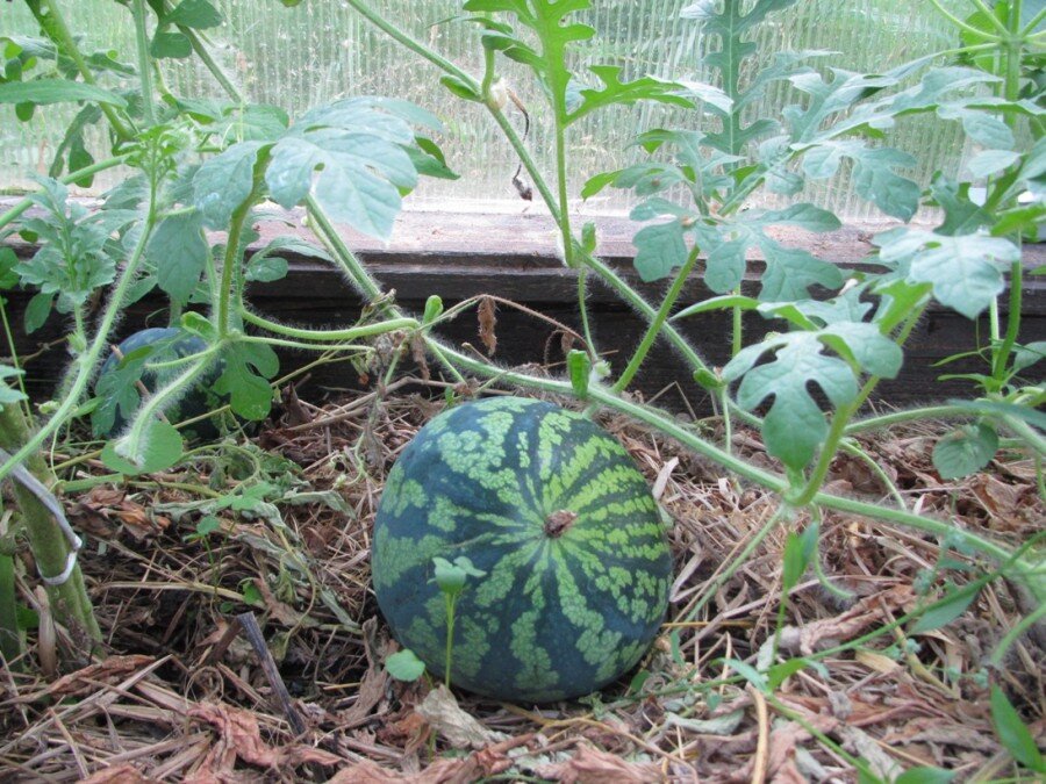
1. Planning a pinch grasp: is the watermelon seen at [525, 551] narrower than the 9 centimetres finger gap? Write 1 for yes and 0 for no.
0
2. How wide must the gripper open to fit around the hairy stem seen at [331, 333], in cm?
0.6 centimetres
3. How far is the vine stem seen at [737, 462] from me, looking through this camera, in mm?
939 millimetres
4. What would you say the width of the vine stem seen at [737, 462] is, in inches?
0.4 inches
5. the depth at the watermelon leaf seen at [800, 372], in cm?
70.7 centimetres
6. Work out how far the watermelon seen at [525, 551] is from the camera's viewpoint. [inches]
34.4 inches
